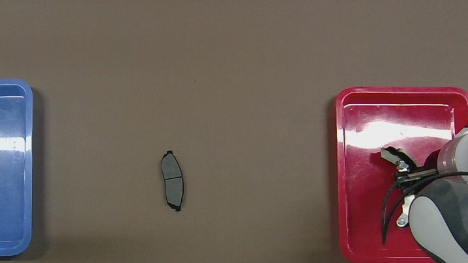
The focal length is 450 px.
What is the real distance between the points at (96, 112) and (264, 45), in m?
0.358
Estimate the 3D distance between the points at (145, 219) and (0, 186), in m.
0.283
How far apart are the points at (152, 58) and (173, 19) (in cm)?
9.1
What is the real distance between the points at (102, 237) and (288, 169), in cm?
37.8
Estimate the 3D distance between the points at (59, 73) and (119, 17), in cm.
16.3
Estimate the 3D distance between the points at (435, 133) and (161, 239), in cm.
56.8
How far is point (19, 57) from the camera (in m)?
0.886
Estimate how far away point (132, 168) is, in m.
0.856
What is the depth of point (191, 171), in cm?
86.1
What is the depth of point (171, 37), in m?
0.891
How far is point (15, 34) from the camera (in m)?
0.890
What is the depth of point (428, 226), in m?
0.535
